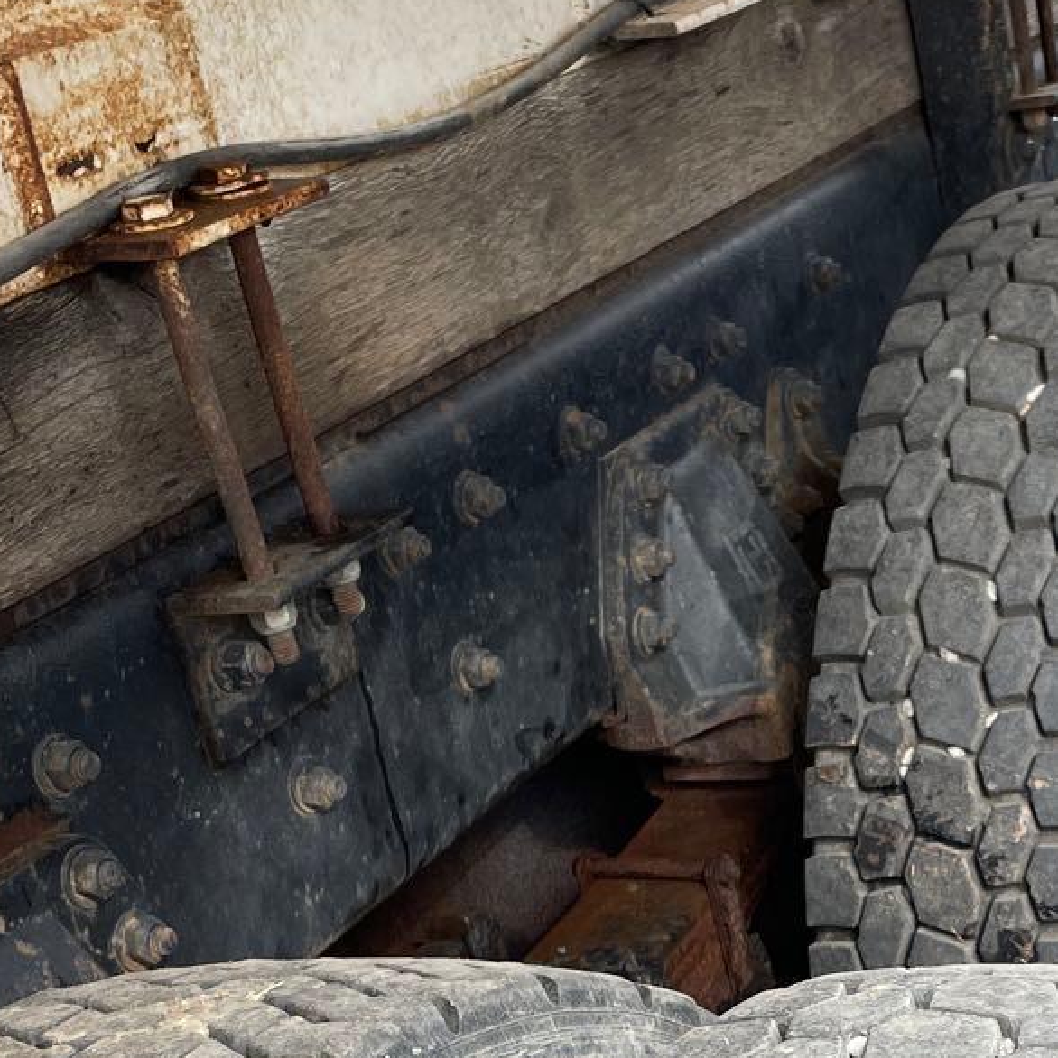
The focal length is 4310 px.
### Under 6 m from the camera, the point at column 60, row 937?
Yes

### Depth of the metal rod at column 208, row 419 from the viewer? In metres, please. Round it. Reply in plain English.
As far as I can tell, the metal rod at column 208, row 419 is 2.3 m from the camera.

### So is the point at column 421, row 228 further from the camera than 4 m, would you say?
No

